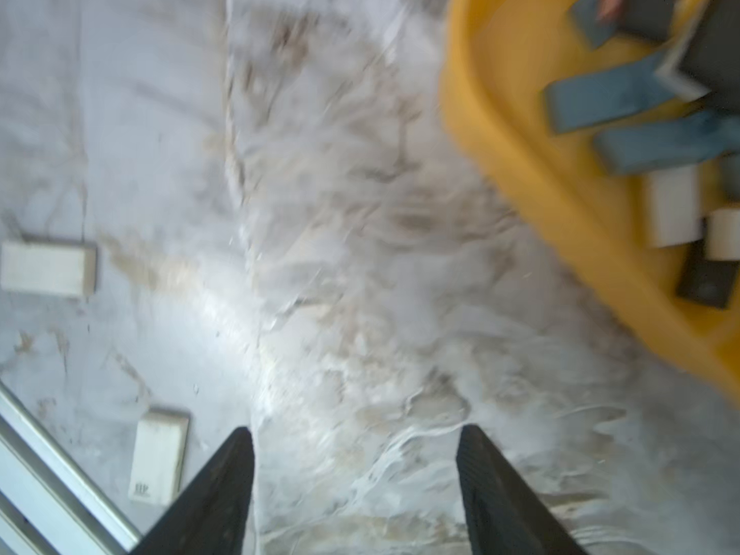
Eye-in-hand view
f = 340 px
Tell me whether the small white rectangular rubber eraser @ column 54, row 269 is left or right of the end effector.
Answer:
left
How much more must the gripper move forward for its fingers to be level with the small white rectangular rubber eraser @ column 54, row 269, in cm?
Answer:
10
